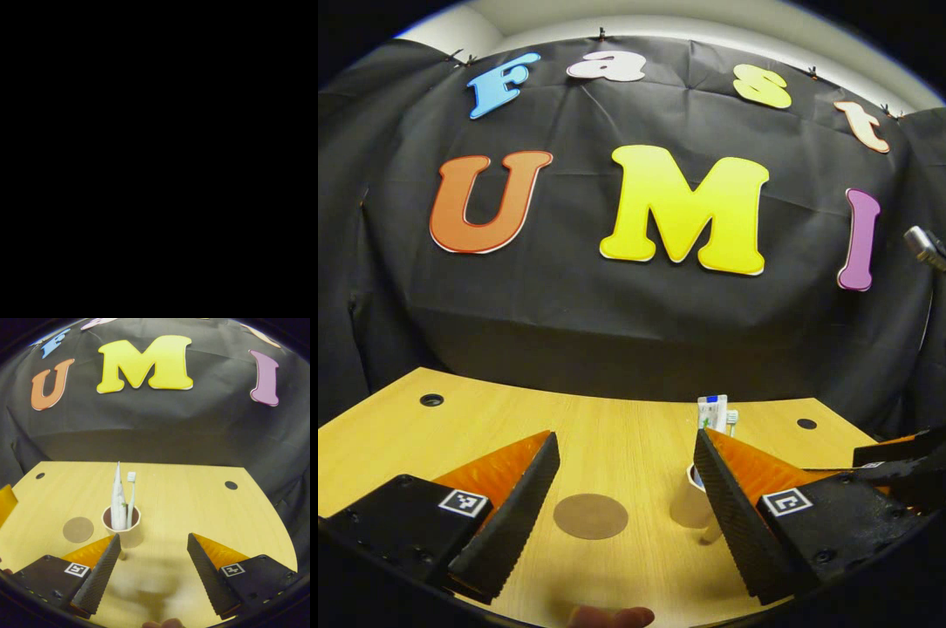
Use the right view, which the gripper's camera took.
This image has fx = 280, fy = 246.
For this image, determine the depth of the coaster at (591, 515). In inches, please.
10.3in
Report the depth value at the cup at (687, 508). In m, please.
0.249m
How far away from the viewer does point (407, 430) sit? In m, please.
0.332m
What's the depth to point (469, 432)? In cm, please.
38.7cm
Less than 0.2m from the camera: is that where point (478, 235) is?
no
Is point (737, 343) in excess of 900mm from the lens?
no
